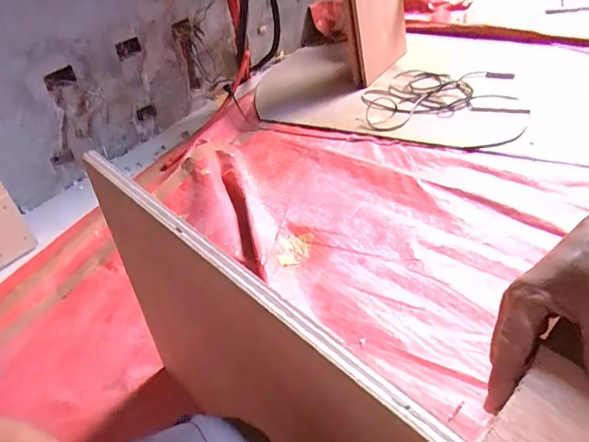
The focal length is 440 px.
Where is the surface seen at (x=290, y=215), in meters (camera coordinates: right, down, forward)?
(-0.012, -0.015, 1.206)

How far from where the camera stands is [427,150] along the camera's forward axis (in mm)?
1396

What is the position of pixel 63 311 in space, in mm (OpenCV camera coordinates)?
(-475, 186, 901)

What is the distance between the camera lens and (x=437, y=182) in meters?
1.269

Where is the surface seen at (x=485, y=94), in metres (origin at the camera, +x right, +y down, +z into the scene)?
(0.688, -0.457, 1.580)

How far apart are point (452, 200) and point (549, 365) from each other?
3.054 ft

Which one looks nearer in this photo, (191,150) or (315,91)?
(191,150)

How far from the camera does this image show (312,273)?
1.007m

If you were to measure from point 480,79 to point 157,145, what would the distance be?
1.231 m

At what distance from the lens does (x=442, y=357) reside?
840 mm

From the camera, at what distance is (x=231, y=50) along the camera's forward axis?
1.947m

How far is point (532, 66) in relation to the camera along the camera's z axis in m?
1.696

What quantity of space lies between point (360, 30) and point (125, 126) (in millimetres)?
965

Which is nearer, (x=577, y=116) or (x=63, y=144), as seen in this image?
(x=63, y=144)

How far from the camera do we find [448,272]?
1.007 meters

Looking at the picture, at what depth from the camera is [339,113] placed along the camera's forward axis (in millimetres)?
1625

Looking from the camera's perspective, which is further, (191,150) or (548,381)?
(191,150)

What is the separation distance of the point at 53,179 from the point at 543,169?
1409 millimetres

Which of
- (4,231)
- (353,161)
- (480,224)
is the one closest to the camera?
(4,231)

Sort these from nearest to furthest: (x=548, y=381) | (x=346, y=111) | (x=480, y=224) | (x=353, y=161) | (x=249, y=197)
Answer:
(x=548, y=381)
(x=480, y=224)
(x=249, y=197)
(x=353, y=161)
(x=346, y=111)

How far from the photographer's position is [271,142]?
58.58 inches

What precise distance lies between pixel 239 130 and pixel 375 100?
51.0 cm

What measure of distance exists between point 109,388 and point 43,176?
70.3 centimetres
